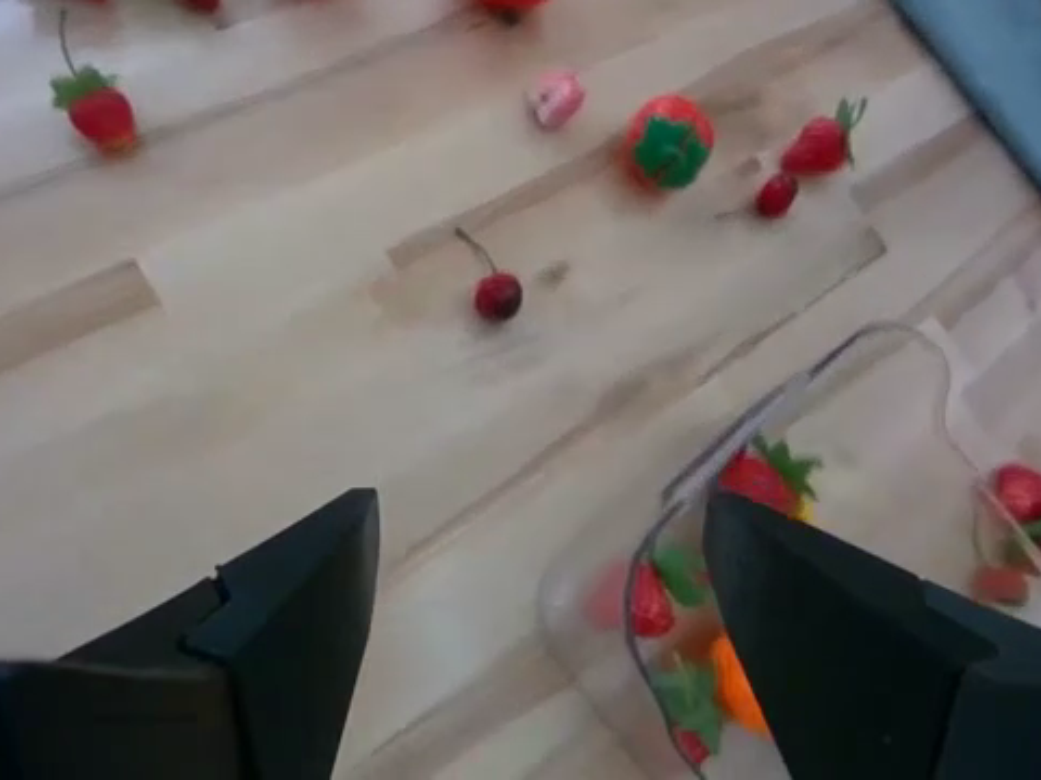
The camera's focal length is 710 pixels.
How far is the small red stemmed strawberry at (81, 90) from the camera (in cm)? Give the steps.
Actual span: about 2.3 cm
Edge pixels: (59, 107), (105, 73)
Apparent span = sqrt((105 - 59)^2 + (107 - 73)^2) = 57 px
Depth = focal length * actual span / apparent span = 710 * 2.3 / 57 = 28.6 cm
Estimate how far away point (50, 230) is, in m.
0.287
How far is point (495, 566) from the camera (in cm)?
30.2
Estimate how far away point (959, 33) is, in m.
0.463
